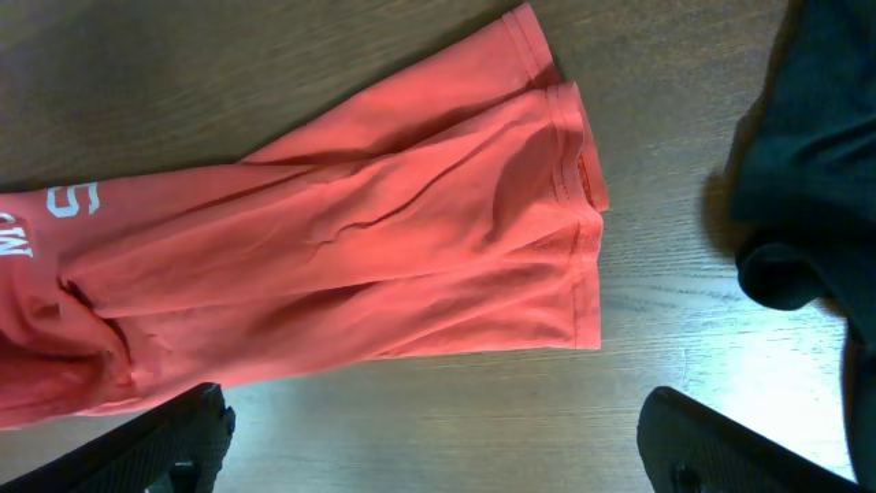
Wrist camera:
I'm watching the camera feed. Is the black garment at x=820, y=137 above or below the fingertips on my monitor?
above
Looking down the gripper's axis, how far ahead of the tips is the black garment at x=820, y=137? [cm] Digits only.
14.1
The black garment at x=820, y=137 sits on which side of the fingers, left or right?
right
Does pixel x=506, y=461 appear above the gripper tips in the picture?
no
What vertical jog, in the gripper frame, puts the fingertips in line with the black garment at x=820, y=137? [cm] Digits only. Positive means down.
-3.1
